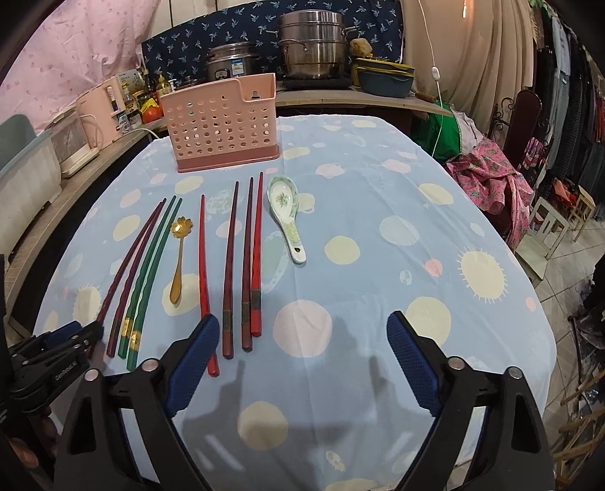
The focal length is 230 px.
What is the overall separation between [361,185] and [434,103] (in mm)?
818

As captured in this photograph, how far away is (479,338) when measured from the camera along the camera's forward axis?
154 mm

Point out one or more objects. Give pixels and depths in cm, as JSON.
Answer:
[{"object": "red chopsticks", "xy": [256, 261], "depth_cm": 21.6}, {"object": "bench", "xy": [378, 212], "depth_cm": 26.1}]

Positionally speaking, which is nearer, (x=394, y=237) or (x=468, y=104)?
(x=394, y=237)

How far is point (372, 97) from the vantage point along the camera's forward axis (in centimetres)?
67.4

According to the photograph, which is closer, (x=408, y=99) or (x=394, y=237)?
(x=394, y=237)

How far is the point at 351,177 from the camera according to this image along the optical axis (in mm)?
310

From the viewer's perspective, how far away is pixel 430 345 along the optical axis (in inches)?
3.17

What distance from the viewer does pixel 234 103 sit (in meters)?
0.287

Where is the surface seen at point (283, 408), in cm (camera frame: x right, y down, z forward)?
(-1.4, 10.4, 13.2)

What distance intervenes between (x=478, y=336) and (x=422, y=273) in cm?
8.3

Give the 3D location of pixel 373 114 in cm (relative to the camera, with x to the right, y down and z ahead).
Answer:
(26.1, -52.2, 73.9)

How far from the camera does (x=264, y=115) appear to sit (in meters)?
0.317

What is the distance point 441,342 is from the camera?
0.158 m

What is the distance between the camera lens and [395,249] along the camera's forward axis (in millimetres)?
222

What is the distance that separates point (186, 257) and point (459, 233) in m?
0.312

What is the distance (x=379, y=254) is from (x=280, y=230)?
0.344ft

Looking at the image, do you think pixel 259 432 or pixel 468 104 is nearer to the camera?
pixel 259 432
